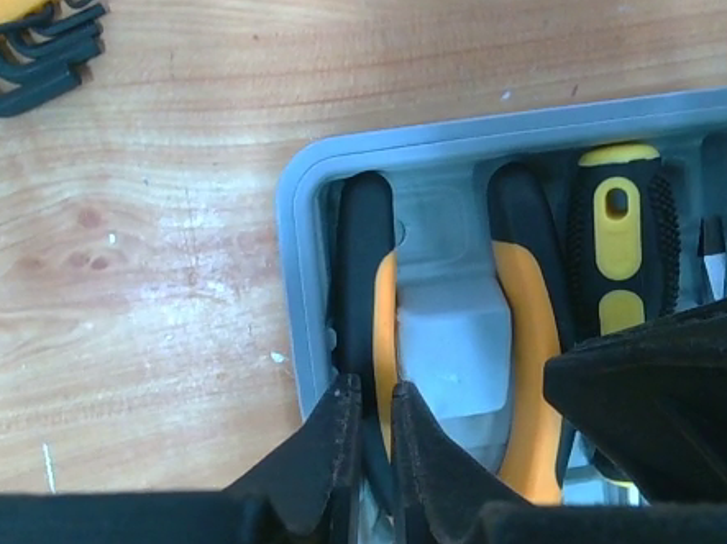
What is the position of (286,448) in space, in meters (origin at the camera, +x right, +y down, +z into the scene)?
(-0.012, 0.027, 0.099)

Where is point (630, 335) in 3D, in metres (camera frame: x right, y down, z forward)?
(0.051, 0.012, 0.119)

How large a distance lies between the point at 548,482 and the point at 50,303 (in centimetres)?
13.3

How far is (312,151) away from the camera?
0.458 feet

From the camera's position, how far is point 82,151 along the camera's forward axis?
0.159 m

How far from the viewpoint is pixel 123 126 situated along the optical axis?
158 mm

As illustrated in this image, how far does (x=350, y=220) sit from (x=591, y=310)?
59mm

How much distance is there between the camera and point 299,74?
0.519 ft

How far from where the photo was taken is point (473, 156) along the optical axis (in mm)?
143

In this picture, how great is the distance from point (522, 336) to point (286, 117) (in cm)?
7.8

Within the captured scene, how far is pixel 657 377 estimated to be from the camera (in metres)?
0.107

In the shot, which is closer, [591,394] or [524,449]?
[591,394]

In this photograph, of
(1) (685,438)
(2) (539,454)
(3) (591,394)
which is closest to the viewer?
(1) (685,438)

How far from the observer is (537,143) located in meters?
0.142

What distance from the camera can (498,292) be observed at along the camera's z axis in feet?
0.501

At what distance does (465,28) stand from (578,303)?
0.072 meters

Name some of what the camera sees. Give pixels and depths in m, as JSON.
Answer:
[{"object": "pliers", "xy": [527, 333], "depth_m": 0.148}, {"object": "yellow-and-black screwdriver", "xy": [616, 235], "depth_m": 0.141}, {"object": "case", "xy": [292, 202], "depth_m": 0.141}]
